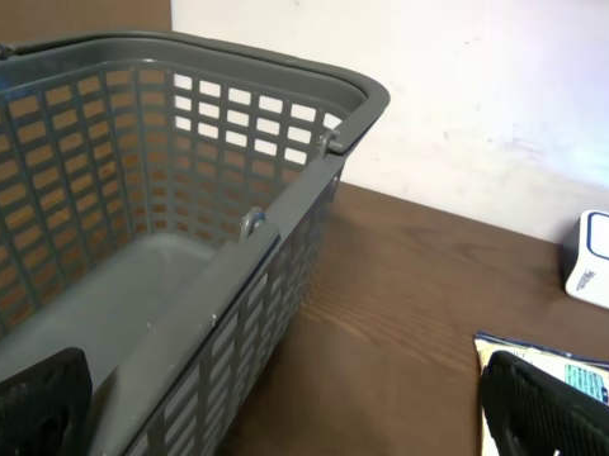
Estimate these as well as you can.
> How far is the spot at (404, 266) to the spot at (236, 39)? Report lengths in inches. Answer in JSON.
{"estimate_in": 18.8}
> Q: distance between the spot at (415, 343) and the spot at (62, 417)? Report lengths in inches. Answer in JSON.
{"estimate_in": 17.5}
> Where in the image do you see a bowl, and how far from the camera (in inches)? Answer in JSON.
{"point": null, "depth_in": null}
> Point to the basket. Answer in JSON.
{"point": [64, 190]}
